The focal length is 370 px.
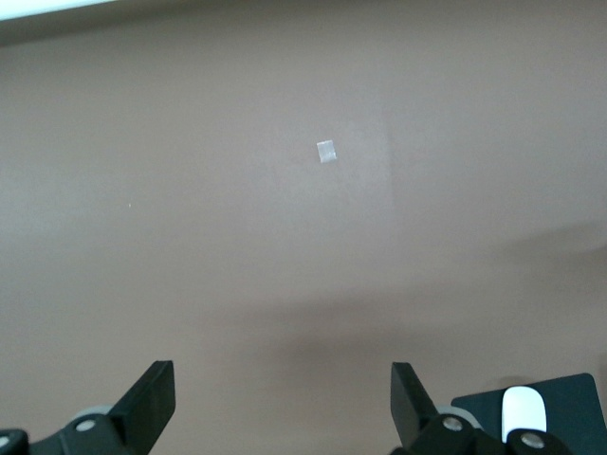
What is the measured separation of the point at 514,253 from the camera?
1.754 feet

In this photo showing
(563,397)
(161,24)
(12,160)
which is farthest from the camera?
(12,160)

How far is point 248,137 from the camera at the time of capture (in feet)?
1.86

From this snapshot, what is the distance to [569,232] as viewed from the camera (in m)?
0.53

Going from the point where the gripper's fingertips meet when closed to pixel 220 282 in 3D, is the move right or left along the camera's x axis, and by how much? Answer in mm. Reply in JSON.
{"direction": "left", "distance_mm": 125}

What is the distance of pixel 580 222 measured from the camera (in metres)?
0.52

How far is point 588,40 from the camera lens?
511mm

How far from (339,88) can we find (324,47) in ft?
0.21

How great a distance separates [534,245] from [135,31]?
692 mm

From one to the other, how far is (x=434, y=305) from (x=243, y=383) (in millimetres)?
323

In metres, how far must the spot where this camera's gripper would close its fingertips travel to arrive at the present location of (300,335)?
0.42

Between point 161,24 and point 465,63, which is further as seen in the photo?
point 161,24

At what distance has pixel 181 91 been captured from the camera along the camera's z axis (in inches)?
22.54

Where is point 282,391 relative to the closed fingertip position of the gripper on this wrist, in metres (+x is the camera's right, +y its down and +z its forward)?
(-0.028, 0.189, 0.414)

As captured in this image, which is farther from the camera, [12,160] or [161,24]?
[12,160]

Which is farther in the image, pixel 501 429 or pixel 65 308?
pixel 65 308

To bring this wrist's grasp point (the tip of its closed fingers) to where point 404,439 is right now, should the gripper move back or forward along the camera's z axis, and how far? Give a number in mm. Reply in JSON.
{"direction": "back", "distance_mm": 37}

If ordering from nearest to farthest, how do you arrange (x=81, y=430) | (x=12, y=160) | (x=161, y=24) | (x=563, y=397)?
(x=81, y=430)
(x=563, y=397)
(x=161, y=24)
(x=12, y=160)

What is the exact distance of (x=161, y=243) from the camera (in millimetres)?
588

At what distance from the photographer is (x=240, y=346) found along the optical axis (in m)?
0.58

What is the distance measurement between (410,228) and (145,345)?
462mm

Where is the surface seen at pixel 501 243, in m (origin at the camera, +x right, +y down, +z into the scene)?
(0.285, 0.017, 0.536)

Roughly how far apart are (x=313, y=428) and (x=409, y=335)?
21.2cm

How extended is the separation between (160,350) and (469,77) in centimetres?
63.4

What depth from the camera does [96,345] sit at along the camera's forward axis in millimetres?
607

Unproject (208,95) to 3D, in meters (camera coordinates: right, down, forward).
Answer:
(-0.153, -0.212, 0.569)

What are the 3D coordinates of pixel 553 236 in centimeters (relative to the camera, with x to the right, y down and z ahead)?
(35.8, 0.7, 52.8)
